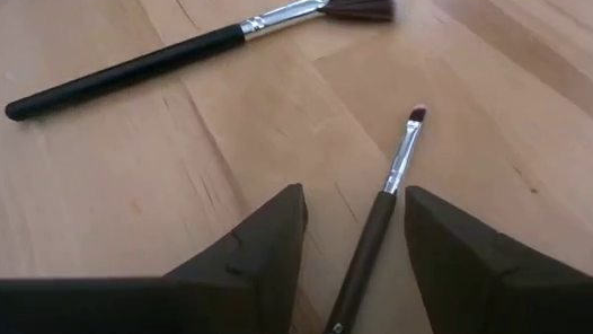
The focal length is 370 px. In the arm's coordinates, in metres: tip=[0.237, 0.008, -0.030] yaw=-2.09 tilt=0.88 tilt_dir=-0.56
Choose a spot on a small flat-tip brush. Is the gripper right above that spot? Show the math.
Small flat-tip brush: at (382, 200)
Where the gripper would land: (356, 203)
Gap right in the picture ≈ 0.007 m
Gap up in the picture ≈ 0.000 m
Picture right, in the arm's axes = (cos(yaw), sin(yaw)) = (cos(-2.09), sin(-2.09)) = (-0.496, -0.868)
Picture up, in the arm's axes = (-sin(yaw), cos(yaw)) = (0.868, -0.496)
Move = gap right × picture right + gap up × picture up = 0.007 × (-0.496, -0.868) + 0.000 × (0.868, -0.496) = (-0.003, -0.006) m
Target = tip + move = (0.237, 0.008) + (-0.003, -0.006) = (0.234, 0.002) m
Distance to move = √((-0.003)² + (-0.006)²) = 0.007 m
Lined up (within 0.02 m)? 0.007 < 0.02, so yes
